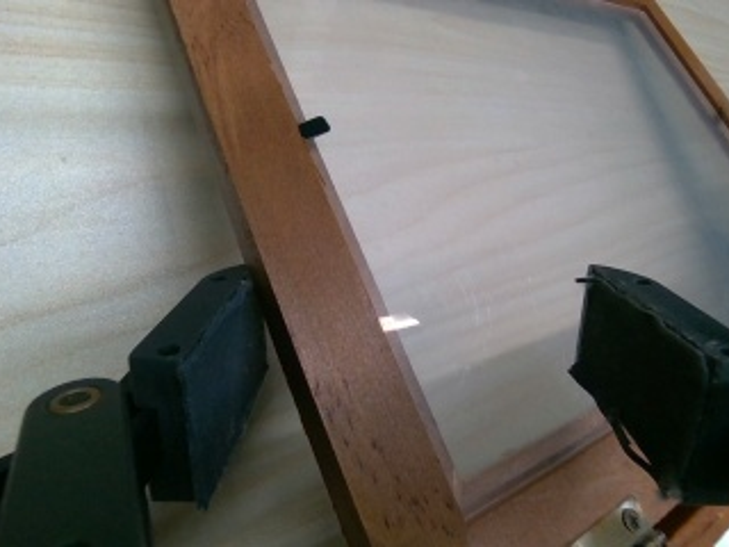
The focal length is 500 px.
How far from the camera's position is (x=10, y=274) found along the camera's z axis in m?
0.098

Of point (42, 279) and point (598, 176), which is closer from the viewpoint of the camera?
point (42, 279)

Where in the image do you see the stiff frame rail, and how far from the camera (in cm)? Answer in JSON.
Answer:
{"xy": [326, 308], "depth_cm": 7.8}

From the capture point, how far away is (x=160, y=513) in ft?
0.286

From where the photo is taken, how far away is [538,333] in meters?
0.164

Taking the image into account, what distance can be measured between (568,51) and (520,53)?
1.52 inches

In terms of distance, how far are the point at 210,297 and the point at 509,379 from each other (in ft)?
0.344

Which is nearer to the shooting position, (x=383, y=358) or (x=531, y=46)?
(x=383, y=358)

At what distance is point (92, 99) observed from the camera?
115 millimetres

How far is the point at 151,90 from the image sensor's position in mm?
123

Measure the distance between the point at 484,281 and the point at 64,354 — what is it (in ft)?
0.379

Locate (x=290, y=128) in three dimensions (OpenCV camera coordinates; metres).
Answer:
(-0.013, -0.026, 0.089)

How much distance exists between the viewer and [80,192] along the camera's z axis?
108mm

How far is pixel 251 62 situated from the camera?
9.3cm

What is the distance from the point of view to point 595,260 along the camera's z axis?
192 millimetres

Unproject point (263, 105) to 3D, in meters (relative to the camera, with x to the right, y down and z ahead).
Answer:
(-0.018, -0.030, 0.089)

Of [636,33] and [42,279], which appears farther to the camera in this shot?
[636,33]

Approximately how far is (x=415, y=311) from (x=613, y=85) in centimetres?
18.4
